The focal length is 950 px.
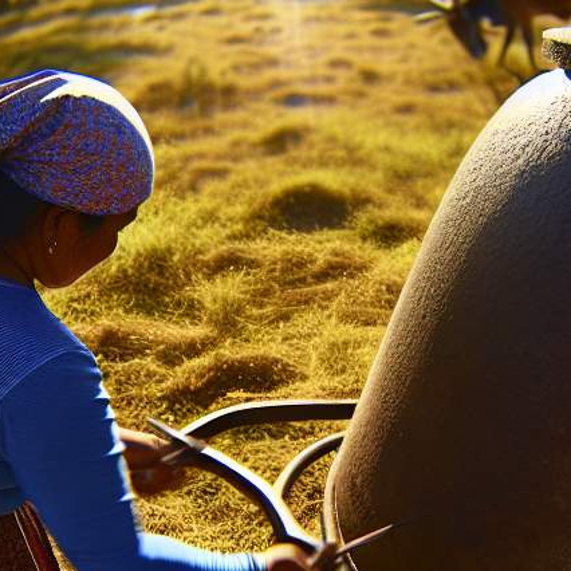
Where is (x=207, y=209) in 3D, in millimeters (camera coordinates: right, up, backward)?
(-489, 467, -6296)

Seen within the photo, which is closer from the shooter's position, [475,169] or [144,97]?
[475,169]

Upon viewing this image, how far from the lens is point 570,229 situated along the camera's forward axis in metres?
1.65

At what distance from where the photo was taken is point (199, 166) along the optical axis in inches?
284

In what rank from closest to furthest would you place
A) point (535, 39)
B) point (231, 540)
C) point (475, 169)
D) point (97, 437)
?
point (97, 437) < point (475, 169) < point (231, 540) < point (535, 39)

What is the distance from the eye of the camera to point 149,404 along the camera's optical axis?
432 cm

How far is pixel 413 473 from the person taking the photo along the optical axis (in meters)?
1.86

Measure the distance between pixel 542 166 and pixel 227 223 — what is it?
4507mm

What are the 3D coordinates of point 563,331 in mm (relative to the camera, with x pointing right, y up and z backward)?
(487, -80, -1634)

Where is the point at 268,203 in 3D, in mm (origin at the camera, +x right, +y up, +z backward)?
(-96, 517, -6323)

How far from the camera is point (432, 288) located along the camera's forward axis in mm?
1906

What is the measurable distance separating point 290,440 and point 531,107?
2369 millimetres

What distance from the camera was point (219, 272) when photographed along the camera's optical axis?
218 inches

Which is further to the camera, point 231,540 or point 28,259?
point 231,540

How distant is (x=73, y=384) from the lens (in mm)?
1586

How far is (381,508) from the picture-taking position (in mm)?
1948

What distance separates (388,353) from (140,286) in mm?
3457

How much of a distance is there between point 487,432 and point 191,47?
1131 centimetres

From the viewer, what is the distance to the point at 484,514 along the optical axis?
1728 millimetres

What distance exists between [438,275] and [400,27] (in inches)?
513

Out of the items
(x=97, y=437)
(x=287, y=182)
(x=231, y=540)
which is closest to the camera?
(x=97, y=437)

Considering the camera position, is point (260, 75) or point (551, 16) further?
point (551, 16)

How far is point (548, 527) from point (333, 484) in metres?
0.73
